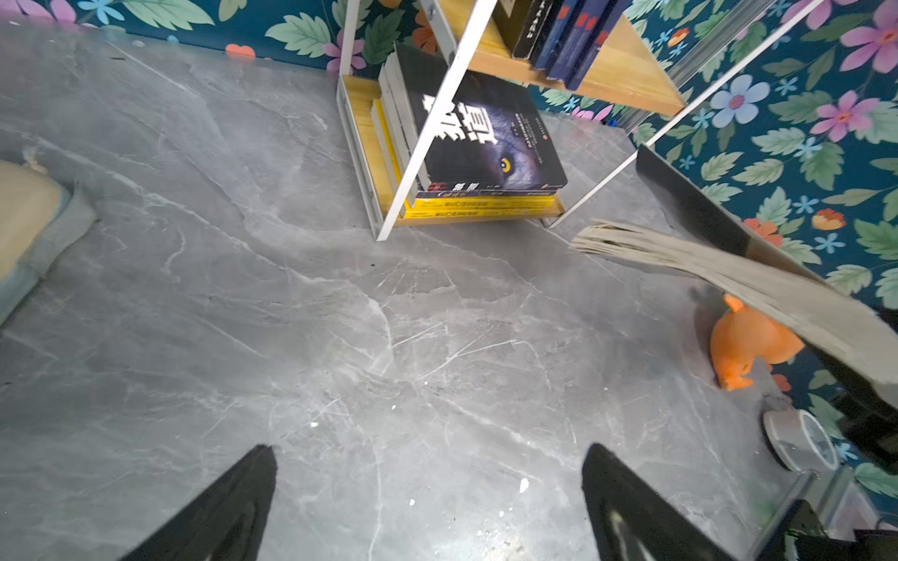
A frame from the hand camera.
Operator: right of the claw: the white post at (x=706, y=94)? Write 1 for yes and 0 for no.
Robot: 1
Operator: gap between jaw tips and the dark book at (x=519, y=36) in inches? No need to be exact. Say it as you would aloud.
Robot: Nine inches.
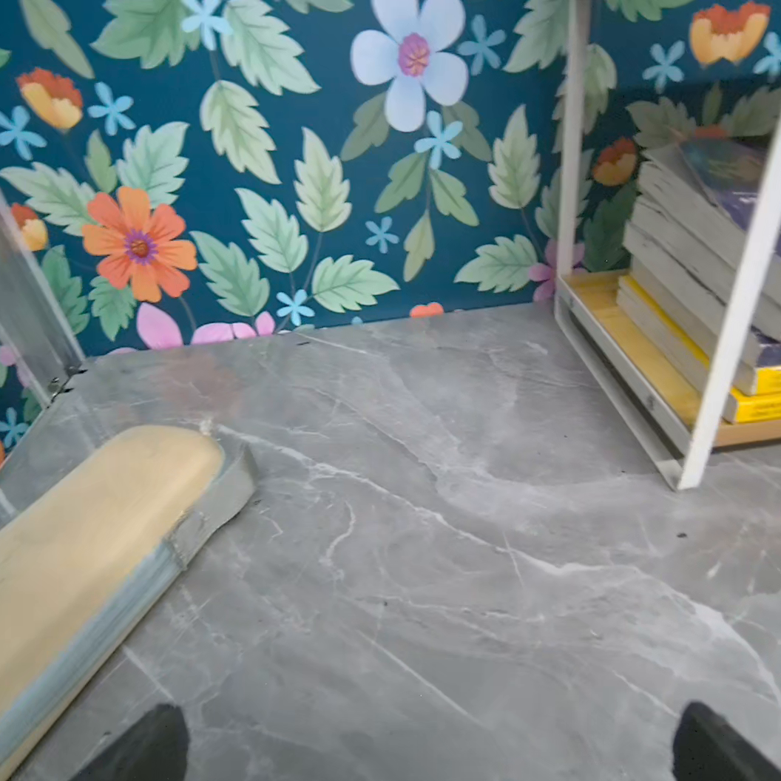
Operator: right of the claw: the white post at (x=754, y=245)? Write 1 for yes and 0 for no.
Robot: 1
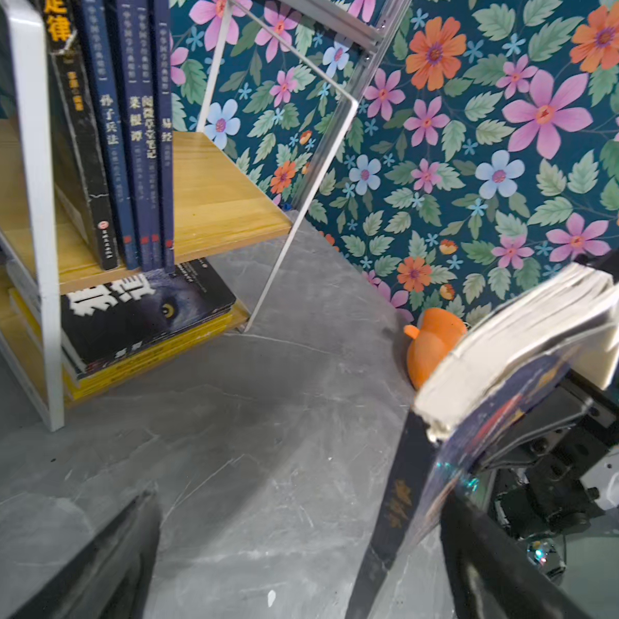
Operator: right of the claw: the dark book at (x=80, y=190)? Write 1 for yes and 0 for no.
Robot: 0
